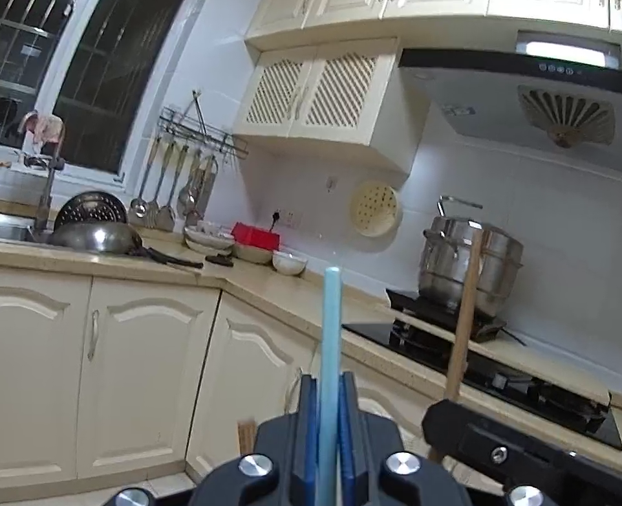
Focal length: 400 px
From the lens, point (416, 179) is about 1.49 metres away.
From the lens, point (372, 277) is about 1.56 metres away.
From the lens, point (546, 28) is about 0.85 metres away.
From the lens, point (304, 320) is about 1.00 metres away.
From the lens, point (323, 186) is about 1.76 metres away.
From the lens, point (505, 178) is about 1.27 metres away.
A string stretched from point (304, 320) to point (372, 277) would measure 0.62 metres.
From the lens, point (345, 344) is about 0.91 metres away.
